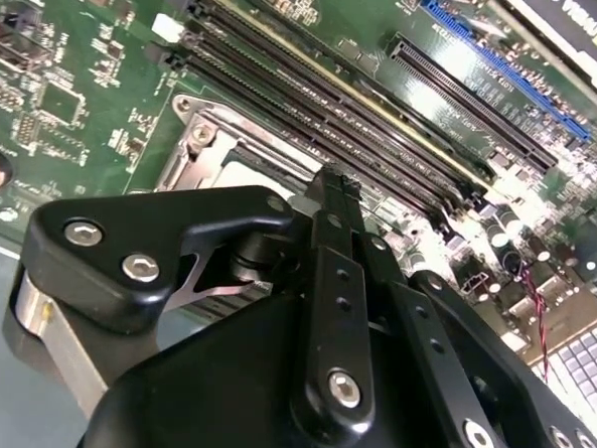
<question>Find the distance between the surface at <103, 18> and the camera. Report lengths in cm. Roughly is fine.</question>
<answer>Roughly 15 cm.</answer>
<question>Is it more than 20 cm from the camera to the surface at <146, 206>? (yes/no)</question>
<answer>No.</answer>
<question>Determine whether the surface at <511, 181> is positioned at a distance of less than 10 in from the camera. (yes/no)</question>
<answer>Yes.</answer>
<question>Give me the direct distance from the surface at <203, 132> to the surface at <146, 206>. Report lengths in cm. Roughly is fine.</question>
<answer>Roughly 9 cm.</answer>
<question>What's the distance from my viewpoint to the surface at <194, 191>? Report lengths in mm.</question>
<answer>Roughly 100 mm.</answer>
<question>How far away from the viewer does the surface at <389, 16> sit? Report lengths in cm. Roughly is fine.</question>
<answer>Roughly 15 cm.</answer>
